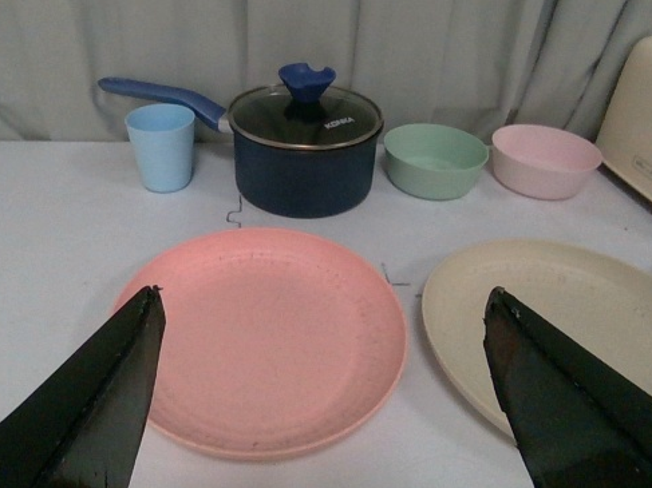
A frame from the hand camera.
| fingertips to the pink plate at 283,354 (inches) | 13.0 |
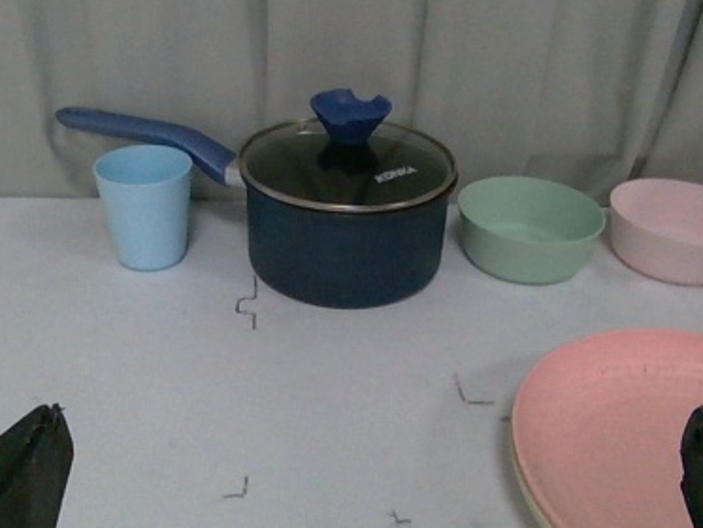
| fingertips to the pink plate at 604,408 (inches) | 16.1 |
